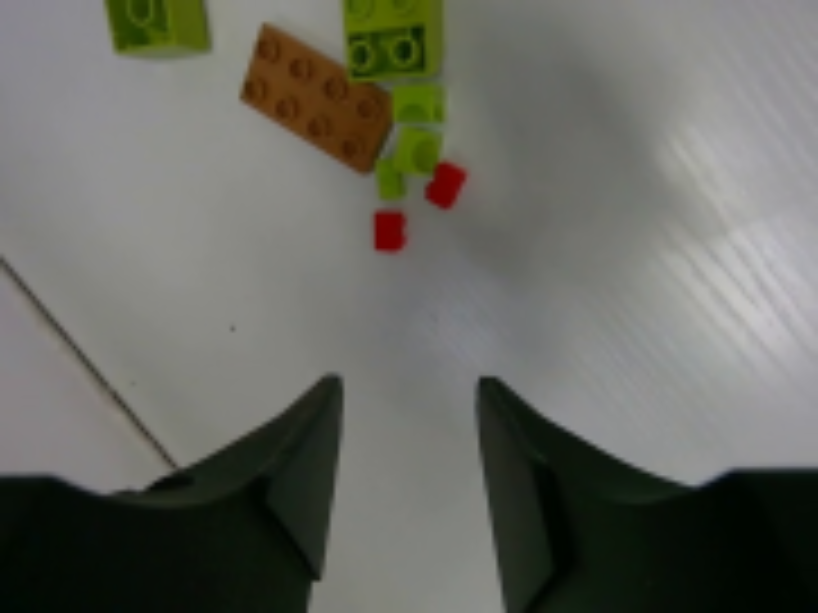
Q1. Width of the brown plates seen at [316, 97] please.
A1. Width-wise, the brown plates seen at [316, 97] comes in at 0.032 meters.

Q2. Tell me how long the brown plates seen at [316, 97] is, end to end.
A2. The real-world length of the brown plates seen at [316, 97] comes to approximately 0.064 meters.

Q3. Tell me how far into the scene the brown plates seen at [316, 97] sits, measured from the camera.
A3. The brown plates seen at [316, 97] lies at roughly 0.195 meters from the camera.

